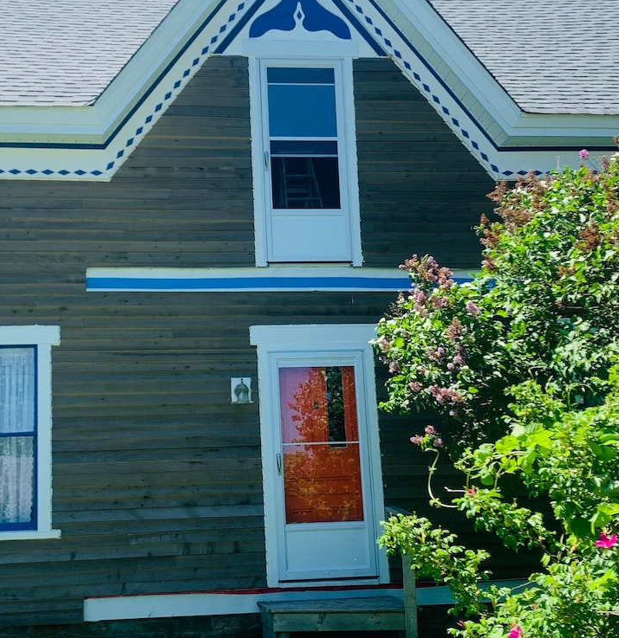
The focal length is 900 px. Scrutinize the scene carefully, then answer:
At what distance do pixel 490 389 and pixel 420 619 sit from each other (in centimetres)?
297

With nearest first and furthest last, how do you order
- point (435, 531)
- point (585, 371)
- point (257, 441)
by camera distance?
point (435, 531)
point (585, 371)
point (257, 441)

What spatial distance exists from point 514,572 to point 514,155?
4.82 metres

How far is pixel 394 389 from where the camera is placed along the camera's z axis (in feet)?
28.4

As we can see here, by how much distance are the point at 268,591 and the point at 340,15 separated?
261 inches

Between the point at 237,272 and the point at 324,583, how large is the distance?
3484mm

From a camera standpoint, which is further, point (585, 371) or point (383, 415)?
point (383, 415)

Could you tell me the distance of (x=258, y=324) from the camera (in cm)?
984

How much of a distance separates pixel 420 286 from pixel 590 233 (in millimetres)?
1965

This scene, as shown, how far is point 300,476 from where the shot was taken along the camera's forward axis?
977 centimetres

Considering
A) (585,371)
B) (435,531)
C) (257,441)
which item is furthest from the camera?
(257,441)

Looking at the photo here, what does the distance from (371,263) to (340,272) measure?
38 centimetres

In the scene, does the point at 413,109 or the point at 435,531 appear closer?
the point at 435,531

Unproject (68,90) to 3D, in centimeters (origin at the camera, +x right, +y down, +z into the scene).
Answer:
(-272, -257, 1018)

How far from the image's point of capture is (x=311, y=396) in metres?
9.97

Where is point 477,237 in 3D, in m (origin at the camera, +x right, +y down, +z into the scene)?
(1.92, -0.92, 10.53)

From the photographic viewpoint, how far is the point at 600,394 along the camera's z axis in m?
5.42

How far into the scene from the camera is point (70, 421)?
9259 millimetres

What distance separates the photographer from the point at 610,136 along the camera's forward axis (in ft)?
35.8

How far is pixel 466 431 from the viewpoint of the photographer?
8.36 metres

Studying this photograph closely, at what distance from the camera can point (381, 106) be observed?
10725mm

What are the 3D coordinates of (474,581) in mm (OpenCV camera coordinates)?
(835, 1329, 4526)

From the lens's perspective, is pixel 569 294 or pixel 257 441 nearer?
pixel 569 294
